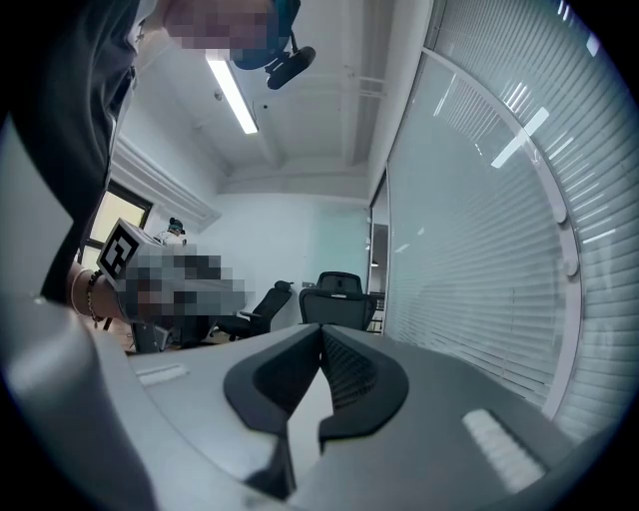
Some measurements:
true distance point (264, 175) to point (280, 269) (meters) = 2.07
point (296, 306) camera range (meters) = 2.11
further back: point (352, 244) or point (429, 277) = point (352, 244)
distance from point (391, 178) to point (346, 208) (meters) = 1.13
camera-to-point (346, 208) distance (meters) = 2.37
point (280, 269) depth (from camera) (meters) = 2.29
